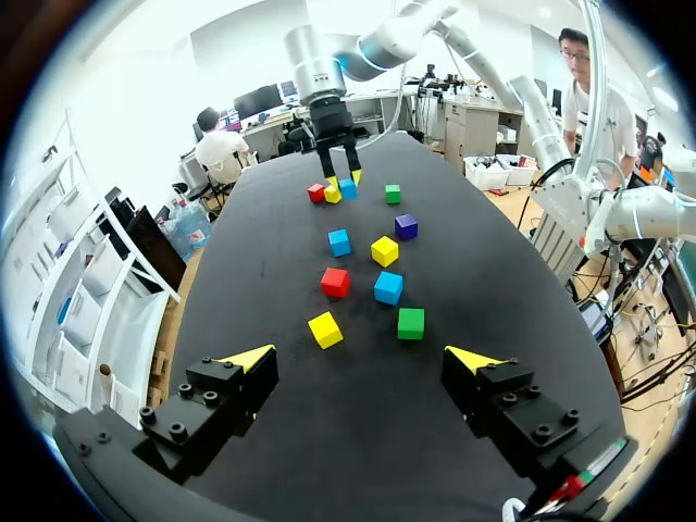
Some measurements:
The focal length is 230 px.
The yellow cube at 327,334 is offset from the purple cube at 405,223, in the camera's directions, by 115 mm left, 153 mm down and 114 mm back.
For the purple cube at 405,223 versus the green cube at 411,318 in the camera frame, the vertical direction is up.
Measured along the camera's axes, the move that sends the red cube at 337,280 to where the yellow cube at 327,334 is comes to 7 mm left, 62 mm down and 55 mm back.
